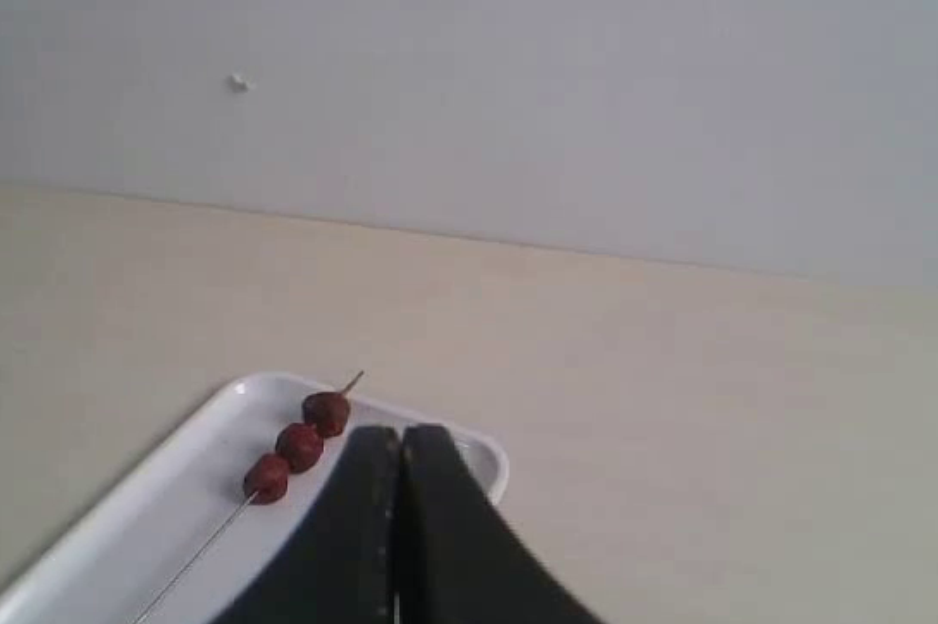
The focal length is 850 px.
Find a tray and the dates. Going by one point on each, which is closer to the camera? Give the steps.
Tray: pixel (4, 612), depth ≈ 41.7 cm
Dates: pixel (302, 444), depth ≈ 47.5 cm
Compare the depths: 41.7 < 47.5
Closer: tray
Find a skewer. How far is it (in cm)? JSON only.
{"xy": [265, 478], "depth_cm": 45.9}
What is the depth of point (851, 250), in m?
0.577
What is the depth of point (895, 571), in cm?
39.7
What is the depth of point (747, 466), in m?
0.460
